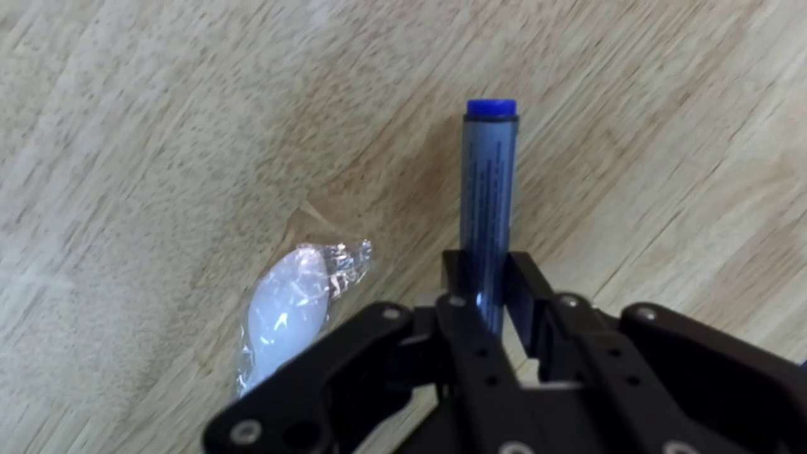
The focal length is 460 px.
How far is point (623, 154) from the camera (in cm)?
21.7
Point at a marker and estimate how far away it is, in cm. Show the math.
Location: (492, 114)
Opposite edges: (460, 214), (510, 217)
Span in the image = sqrt((510 - 460)^2 + (217 - 214)^2) = 50 px
Physical span ≈ 1.7 cm
Depth = focal length * physical span / span in the image = 460 * 1.7 / 50 = 15.6 cm
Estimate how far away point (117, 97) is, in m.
0.159
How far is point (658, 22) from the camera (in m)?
0.199
